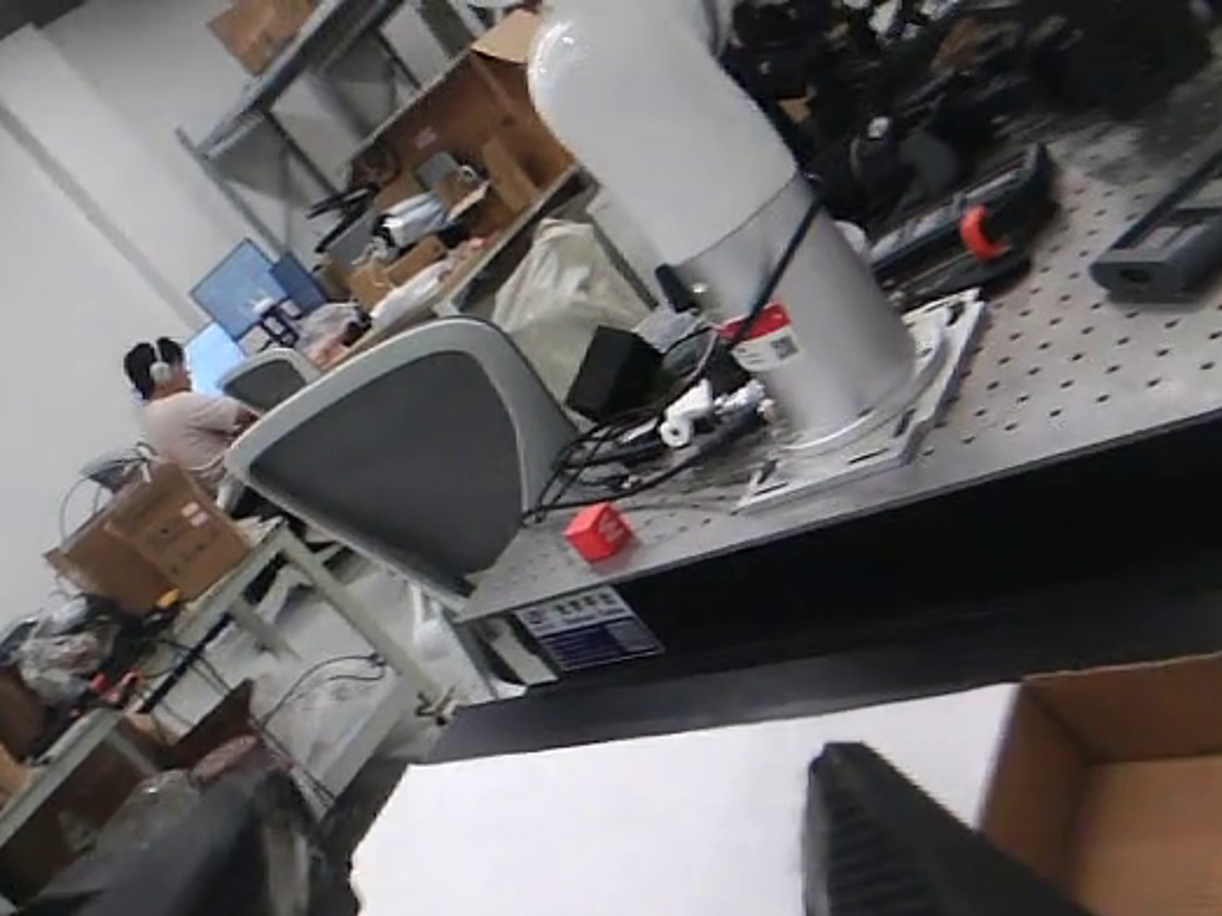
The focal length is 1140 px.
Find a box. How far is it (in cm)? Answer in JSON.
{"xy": [162, 538], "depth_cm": 242.6}
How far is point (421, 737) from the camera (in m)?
2.78
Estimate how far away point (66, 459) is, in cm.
387.7
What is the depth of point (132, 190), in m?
4.10
